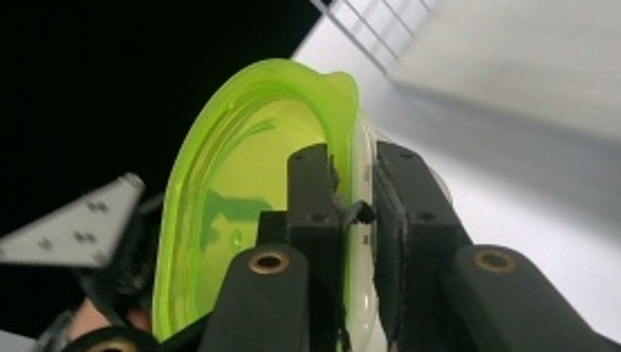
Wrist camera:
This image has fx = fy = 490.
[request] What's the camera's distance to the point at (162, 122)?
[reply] 1180 mm.
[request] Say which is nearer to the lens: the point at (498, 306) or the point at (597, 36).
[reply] The point at (498, 306).
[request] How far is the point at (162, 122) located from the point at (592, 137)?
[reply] 1058 mm.
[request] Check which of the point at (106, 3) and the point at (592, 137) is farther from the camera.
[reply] The point at (106, 3).
